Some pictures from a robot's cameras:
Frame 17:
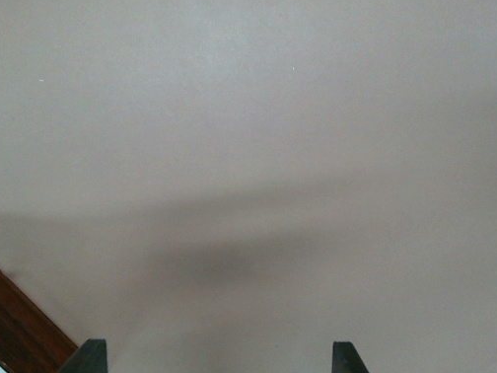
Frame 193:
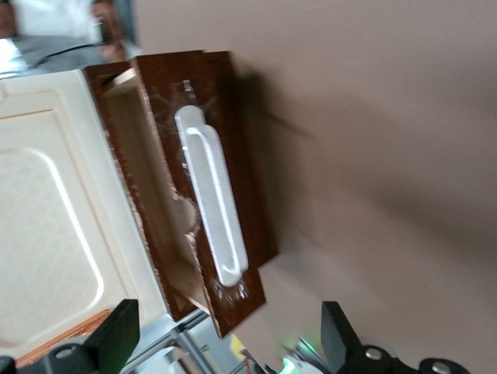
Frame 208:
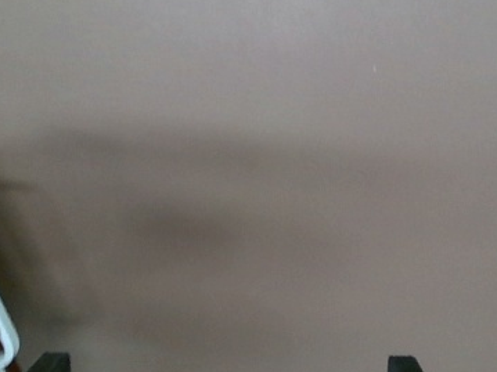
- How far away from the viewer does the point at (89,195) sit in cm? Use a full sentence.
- From where the picture was taken, the point at (89,195) is about 59.1 cm away.
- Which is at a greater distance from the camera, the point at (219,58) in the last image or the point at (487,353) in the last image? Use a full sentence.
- Given the point at (219,58) in the last image and the point at (487,353) in the last image, the farther one from the lens is the point at (487,353) in the last image.
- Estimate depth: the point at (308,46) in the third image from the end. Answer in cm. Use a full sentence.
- The camera sees the point at (308,46) in the third image from the end at a depth of 50.3 cm.
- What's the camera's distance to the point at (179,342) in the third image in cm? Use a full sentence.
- The camera sees the point at (179,342) in the third image at a depth of 64.7 cm.
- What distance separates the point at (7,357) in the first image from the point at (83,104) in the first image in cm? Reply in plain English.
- Straight-line distance, the point at (7,357) in the first image to the point at (83,104) in the first image: 33.8 cm.
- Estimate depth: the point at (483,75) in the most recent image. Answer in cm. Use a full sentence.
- In camera coordinates, the point at (483,75) in the most recent image has a depth of 54.1 cm.
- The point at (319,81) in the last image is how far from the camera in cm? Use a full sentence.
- The camera is separated from the point at (319,81) in the last image by 54.7 cm.
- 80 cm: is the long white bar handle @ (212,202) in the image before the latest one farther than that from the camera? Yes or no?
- No
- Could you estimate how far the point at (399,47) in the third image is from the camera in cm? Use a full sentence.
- The camera sees the point at (399,47) in the third image at a depth of 53.5 cm.
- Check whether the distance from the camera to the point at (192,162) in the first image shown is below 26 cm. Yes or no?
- No
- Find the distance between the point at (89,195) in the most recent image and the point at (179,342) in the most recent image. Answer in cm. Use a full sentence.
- The point at (179,342) in the most recent image lies at a distance from the point at (89,195) in the most recent image of about 20.5 cm.
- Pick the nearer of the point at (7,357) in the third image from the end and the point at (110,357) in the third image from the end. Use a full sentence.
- Depth-wise, of the point at (7,357) in the third image from the end and the point at (110,357) in the third image from the end, the nearer is the point at (7,357) in the third image from the end.
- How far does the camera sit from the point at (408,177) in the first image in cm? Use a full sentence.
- The point at (408,177) in the first image has a depth from the camera of 55.2 cm.
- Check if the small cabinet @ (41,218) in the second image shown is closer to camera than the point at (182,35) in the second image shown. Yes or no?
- Yes
